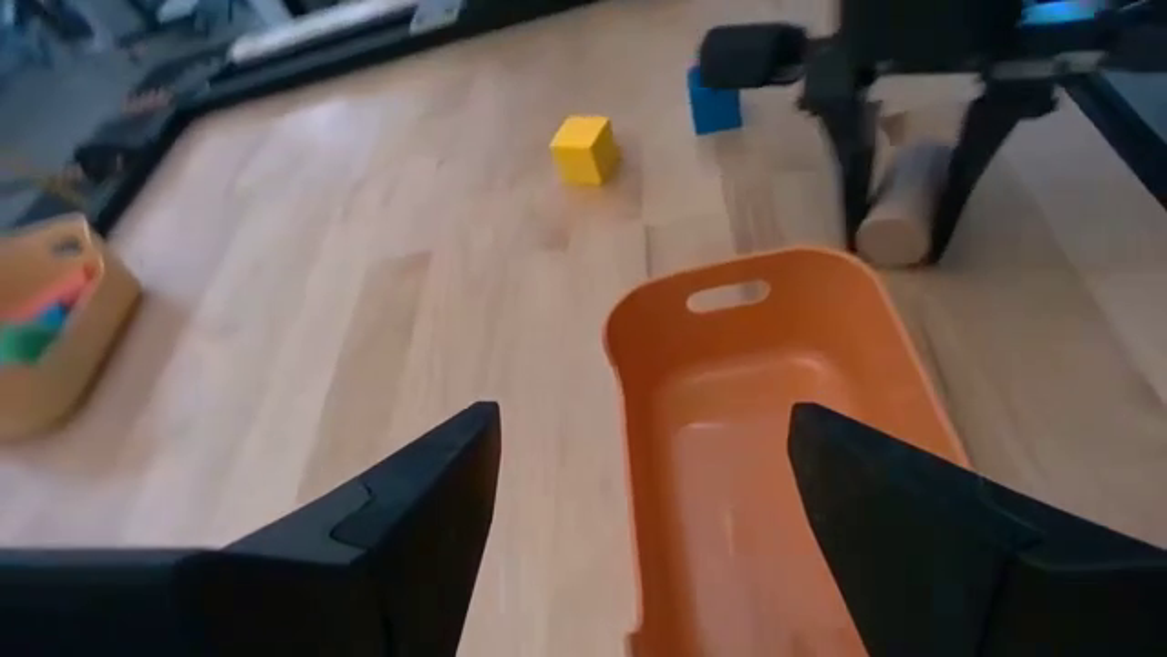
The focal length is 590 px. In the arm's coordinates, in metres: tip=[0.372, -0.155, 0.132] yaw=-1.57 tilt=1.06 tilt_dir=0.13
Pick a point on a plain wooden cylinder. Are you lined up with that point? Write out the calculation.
Plain wooden cylinder: pixel (894, 239)
Going straight down, the gripper lands at: (704, 626)
Error right in the image ~ 0.109 m
Error up in the image ~ 0.153 m
Image right, in the arm's axes = (cos(yaw), sin(yaw)) = (cos(-1.57), sin(-1.57)) = (0.001, -1.000)
Image up, in the arm's axes = (-sin(yaw), cos(yaw)) = (1.000, 0.001)
Move = error right * image right + error up * image up = 0.109 * (0.001, -1.000) + 0.153 * (1.000, 0.001) = (0.153, -0.109) m
New position = tip + move = (0.372, -0.155) + (0.153, -0.109) = (0.525, -0.264) m
Length of the move = sqrt(0.153**2 + (-0.109)**2) = 0.188 m
Lined up (within 0.02 m)? 0.188 >= 0.02, so no
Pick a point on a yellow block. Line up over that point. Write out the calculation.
Yellow block: pixel (586, 152)
Going straight down, the gripper lands at: (704, 626)
Error right in the image ~ -0.037 m
Error up in the image ~ 0.268 m
Image right, in the arm's axes = (cos(yaw), sin(yaw)) = (cos(-1.57), sin(-1.57)) = (0.001, -1.000)
Image up, in the arm's axes = (-sin(yaw), cos(yaw)) = (1.000, 0.001)
Move = error right * image right + error up * image up = -0.037 * (0.001, -1.000) + 0.268 * (1.000, 0.001) = (0.268, 0.037) m
New position = tip + move = (0.372, -0.155) + (0.268, 0.037) = (0.640, -0.118) m
Length of the move = sqrt(0.268**2 + 0.037**2) = 0.271 m
Lined up to begin with (within 0.02 m)? 0.271 >= 0.02, so no
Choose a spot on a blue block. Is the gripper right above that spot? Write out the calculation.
Blue block: pixel (715, 103)
Going straight down, the gripper lands at: (704, 626)
Error right in the image ~ 0.046 m
Error up in the image ~ 0.292 m
Image right, in the arm's axes = (cos(yaw), sin(yaw)) = (cos(-1.57), sin(-1.57)) = (0.001, -1.000)
Image up, in the arm's axes = (-sin(yaw), cos(yaw)) = (1.000, 0.001)
Move = error right * image right + error up * image up = 0.046 * (0.001, -1.000) + 0.292 * (1.000, 0.001) = (0.292, -0.046) m
New position = tip + move = (0.372, -0.155) + (0.292, -0.046) = (0.664, -0.201) m
Length of the move = sqrt(0.292**2 + (-0.046)**2) = 0.296 m
Lined up (within 0.02 m)? 0.296 >= 0.02, so no
